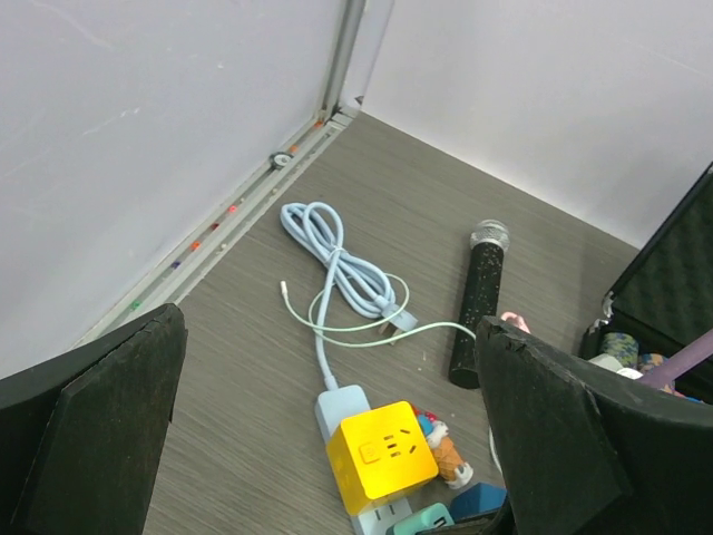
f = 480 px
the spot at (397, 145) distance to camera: 29.4 in
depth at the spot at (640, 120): 25.6 in
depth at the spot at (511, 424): 4.8 in
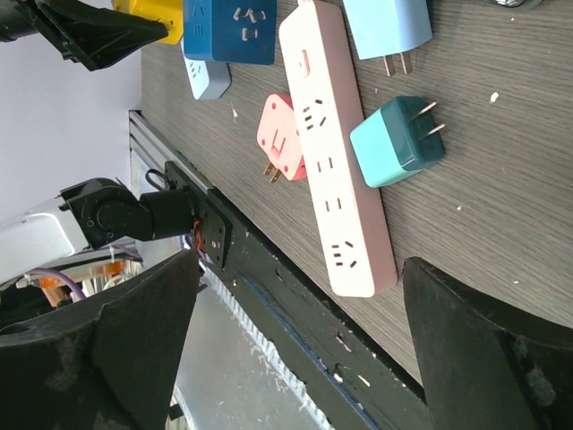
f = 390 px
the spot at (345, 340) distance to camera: 12.7 in
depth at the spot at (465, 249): 8.6 in
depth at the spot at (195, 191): 20.1 in
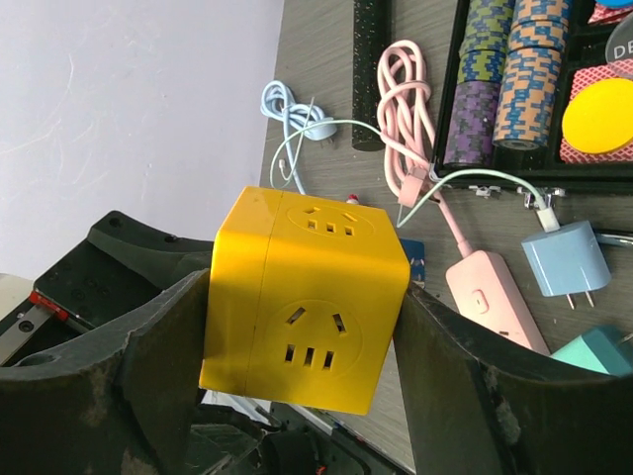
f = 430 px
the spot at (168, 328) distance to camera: 4.1 in
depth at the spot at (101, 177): 25.6 in
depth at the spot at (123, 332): 3.6 in
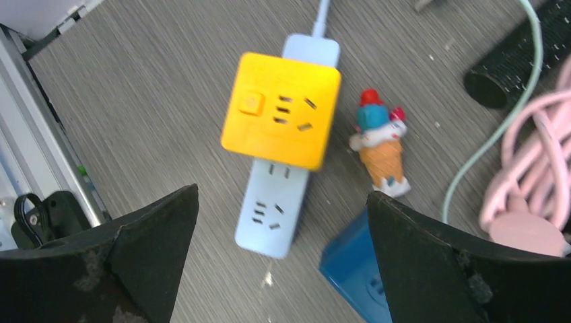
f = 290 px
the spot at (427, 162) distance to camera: 9.1 in
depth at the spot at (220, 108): 10.4 in
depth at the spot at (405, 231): 4.0 in
